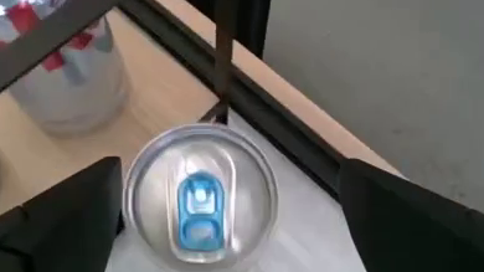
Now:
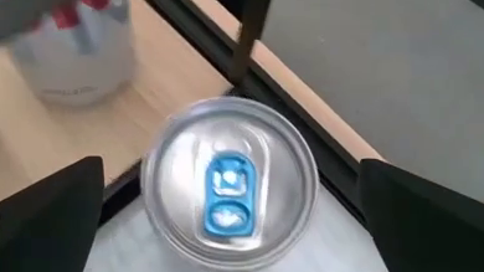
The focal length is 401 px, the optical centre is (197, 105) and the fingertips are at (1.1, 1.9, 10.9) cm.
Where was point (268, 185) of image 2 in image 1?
[236, 198]
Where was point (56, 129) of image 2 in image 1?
[59, 155]
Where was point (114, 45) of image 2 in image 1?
[103, 73]
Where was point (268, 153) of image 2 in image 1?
[235, 169]
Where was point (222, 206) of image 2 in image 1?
[195, 224]
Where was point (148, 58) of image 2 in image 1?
[138, 80]
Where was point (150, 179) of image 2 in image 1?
[131, 205]
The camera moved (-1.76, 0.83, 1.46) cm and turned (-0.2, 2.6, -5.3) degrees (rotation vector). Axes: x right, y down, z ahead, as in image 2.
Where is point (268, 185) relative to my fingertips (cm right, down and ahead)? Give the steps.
In image 1: (236, 198)
Lens distortion: small
With the camera's turn undone = (236, 198) rotated by (0.2, -2.6, 5.3) degrees = (209, 199)
Disparity in x = 209 - 268 = -59 px
Pixels from centre = 209 - 197 = 12 px
Depth = (focal length × move right - pixels from centre × move ahead) / disparity = (401 × (-1.76) - 12 × 1.46) / (-59) = (-705.76 - 17.52) / (-59) = -723.28 / (-59) = 12.3 cm
Right of the camera = (x - centre x) × depth / focal length = (268 - 197) × 12.3 / 401 = 2.2 cm
Down from the camera = (y - centre y) × depth / focal length = (185 - 105) × 12.3 / 401 = 2.5 cm
From the fingertips = (right, down, depth) - fingertips = (2.2, 2.5, 12.3) - (1.1, 1.9, 10.9) = (1.1, 0.6, 1.4) cm
If I closed now, would that point be between the fingertips? maybe
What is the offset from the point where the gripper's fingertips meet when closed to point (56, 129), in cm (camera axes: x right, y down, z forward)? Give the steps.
In image 1: (59, 155)
Lens distortion: small
With the camera's turn undone = (59, 155) rotated by (0.2, -2.6, 5.3) degrees = (34, 140)
Disparity in x = 34 - 56 = -22 px
Pixels from centre = 34 - 197 = -163 px
Depth = (focal length × move right - pixels from centre × move ahead) / disparity = (401 × (-1.76) - (-163) × 1.46) / (-22) = (-705.76 - (-237.98)) / (-22) = -467.78 / (-22) = 21.3 cm
Right of the camera = (x - centre x) × depth / focal length = (56 - 197) × 21.3 / 401 = -7.5 cm
Down from the camera = (y - centre y) × depth / focal length = (129 - 105) × 21.3 / 401 = 1.3 cm
From the fingertips = (right, down, depth) - fingertips = (-7.5, 1.3, 21.3) - (1.1, 1.9, 10.9) = (-8.6, -0.6, 10.4) cm
If I closed now, would that point be between the fingertips? no
